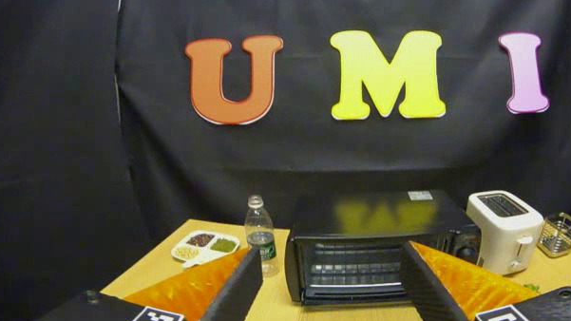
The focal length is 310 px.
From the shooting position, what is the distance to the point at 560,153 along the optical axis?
71.9cm

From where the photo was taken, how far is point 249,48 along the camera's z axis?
2.783 feet

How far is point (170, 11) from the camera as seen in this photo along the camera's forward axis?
0.838 m

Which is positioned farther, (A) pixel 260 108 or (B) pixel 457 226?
(A) pixel 260 108

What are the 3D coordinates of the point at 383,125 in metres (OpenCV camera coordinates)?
(0.277, -0.109, 0.823)

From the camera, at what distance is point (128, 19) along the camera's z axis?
0.836 m

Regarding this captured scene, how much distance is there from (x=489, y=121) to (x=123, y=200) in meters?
1.218

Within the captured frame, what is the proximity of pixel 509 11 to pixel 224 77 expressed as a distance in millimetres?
944

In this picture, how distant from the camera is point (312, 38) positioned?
0.820m

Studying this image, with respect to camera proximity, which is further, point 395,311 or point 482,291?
point 395,311

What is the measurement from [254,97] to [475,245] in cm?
72.2

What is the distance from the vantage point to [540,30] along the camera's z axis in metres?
0.622

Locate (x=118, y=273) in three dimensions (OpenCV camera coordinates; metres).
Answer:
(-0.615, 0.477, 0.906)

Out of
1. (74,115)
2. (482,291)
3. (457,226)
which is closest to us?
(482,291)

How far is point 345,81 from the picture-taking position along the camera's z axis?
0.827 m

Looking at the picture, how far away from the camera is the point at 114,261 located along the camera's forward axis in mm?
899

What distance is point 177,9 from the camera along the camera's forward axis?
835 millimetres

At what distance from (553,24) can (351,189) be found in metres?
0.924

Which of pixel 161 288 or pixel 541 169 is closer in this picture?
pixel 161 288

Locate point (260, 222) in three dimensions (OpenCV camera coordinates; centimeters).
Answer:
(-5.3, 14.6, 61.6)

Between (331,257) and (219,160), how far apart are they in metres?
0.485

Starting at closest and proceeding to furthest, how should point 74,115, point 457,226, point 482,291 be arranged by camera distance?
point 482,291 → point 457,226 → point 74,115

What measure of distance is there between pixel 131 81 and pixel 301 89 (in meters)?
0.568
